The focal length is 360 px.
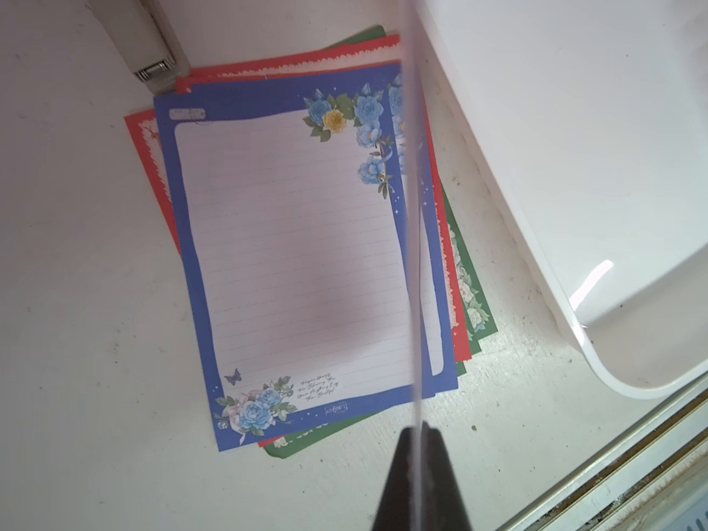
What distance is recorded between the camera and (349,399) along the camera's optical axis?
301 millimetres

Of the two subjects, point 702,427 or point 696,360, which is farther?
point 702,427

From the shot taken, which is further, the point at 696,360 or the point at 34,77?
the point at 34,77

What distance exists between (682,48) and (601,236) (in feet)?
0.574

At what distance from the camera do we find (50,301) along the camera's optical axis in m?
0.307

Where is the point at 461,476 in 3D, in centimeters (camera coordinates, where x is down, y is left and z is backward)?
(16.5, -9.2, -30.2)

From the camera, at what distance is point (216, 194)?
0.295 meters

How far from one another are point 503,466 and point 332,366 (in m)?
0.167

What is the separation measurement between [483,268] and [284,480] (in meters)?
0.224

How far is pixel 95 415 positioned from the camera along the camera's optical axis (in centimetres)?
31.1

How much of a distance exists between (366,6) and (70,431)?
0.375 m

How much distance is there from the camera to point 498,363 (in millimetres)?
294

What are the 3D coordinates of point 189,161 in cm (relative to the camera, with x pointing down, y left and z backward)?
(-7.4, 12.0, -29.5)

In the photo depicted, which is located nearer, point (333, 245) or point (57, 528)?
point (333, 245)

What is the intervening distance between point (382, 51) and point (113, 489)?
14.68 inches

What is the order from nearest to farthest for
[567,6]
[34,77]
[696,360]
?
[696,360]
[567,6]
[34,77]

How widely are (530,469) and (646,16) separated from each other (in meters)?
0.383

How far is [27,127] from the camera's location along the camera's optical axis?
11.80 inches

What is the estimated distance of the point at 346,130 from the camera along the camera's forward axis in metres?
0.288

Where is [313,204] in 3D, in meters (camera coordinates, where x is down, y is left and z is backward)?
(-0.046, 0.029, -0.292)

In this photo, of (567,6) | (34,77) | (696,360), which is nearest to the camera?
(696,360)

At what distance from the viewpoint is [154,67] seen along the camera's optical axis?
0.898ft

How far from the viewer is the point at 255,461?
308 millimetres
